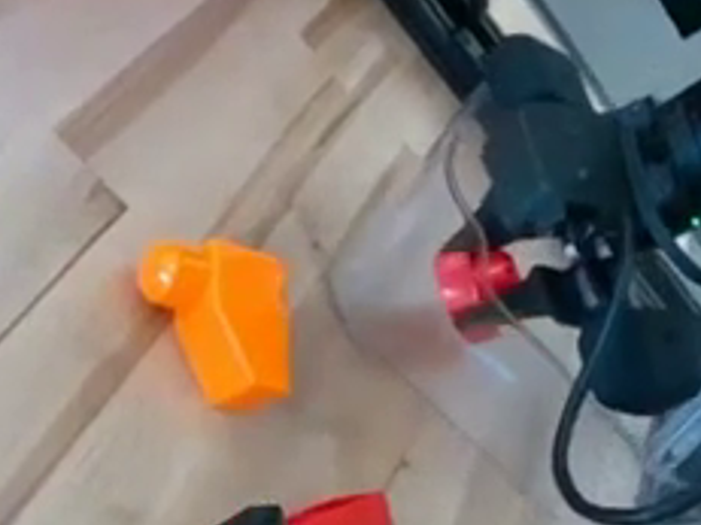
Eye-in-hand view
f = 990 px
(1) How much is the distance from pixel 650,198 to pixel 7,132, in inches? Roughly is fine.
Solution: Roughly 10 in
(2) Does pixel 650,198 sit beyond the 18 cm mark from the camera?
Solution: Yes
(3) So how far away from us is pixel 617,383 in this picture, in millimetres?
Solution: Roughly 412 mm
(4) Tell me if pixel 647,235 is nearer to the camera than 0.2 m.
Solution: No
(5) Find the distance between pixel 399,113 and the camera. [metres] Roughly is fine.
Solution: Roughly 0.61 m
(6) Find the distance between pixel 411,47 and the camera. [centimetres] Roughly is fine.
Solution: Roughly 65 cm
